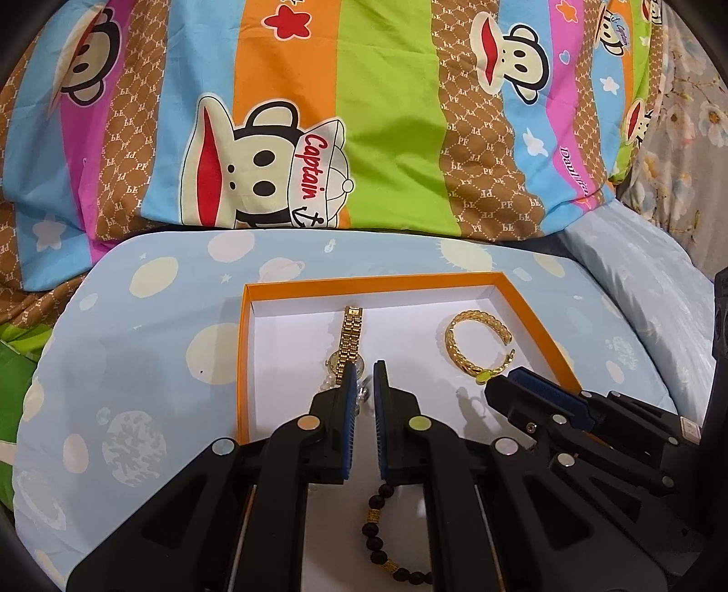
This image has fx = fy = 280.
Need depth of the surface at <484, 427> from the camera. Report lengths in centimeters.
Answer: About 15.3 cm.
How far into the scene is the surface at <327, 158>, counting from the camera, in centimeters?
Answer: About 31.7 cm.
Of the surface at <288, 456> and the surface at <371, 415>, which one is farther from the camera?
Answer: The surface at <371, 415>.
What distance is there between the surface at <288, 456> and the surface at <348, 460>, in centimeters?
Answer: About 1.7 cm.
